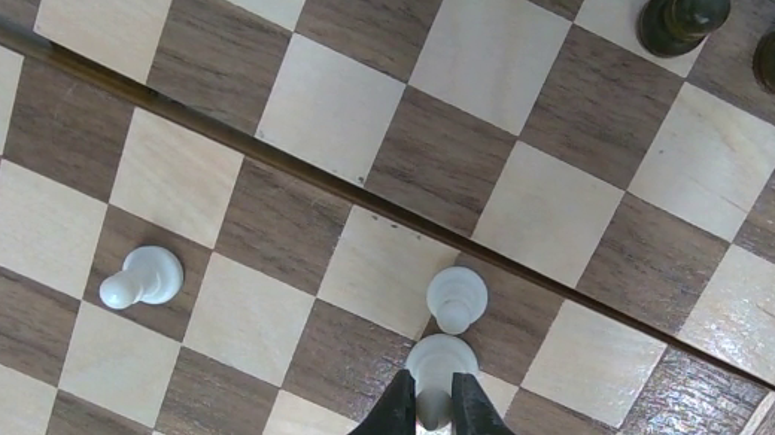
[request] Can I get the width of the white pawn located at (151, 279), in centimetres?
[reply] 1.5 cm.
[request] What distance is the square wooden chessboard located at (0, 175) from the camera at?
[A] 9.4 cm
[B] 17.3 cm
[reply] B
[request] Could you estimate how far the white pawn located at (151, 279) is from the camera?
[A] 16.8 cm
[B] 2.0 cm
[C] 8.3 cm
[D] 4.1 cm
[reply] A
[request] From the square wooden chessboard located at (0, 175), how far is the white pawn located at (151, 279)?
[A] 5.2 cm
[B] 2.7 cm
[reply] A
